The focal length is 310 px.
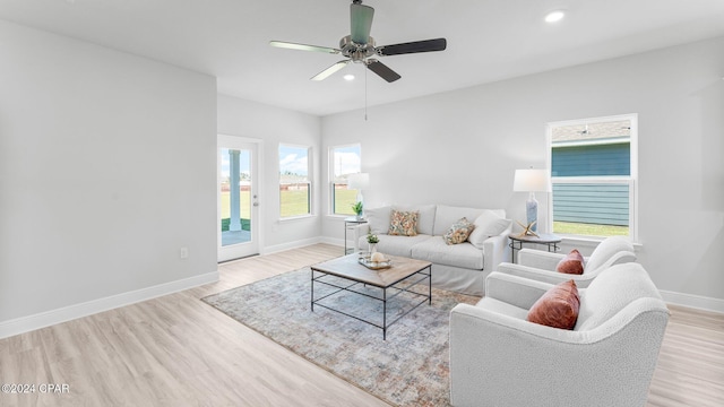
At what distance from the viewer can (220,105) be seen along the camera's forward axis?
4.88 m

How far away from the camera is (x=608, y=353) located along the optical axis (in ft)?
4.26

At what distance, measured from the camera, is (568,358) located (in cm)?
139

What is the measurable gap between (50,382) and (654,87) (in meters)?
5.99

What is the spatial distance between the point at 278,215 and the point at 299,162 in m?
1.20

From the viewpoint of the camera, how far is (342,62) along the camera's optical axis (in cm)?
256

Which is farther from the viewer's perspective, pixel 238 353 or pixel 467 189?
pixel 467 189

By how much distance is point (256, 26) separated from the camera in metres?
2.80

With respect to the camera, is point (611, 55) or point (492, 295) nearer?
point (492, 295)

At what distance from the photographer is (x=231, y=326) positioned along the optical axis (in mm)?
2908

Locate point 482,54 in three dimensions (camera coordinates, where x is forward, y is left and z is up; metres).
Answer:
(3.45, -1.33, 1.65)

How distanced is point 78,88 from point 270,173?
2.92 m

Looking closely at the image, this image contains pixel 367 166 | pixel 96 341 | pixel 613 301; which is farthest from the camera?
pixel 367 166

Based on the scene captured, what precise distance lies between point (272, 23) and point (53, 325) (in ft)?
11.4

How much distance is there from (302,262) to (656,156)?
475 centimetres

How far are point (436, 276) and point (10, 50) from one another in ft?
15.5

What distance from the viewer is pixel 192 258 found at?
4.01 m

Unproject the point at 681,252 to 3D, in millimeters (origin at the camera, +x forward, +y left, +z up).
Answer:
(3318, -3411, -525)

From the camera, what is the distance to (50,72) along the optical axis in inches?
115

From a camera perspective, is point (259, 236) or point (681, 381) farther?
point (259, 236)

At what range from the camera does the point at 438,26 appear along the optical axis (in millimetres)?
2803

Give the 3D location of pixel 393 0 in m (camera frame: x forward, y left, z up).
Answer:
(2.40, -0.24, 1.57)

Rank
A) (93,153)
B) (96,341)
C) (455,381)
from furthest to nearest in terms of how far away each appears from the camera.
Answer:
1. (93,153)
2. (96,341)
3. (455,381)
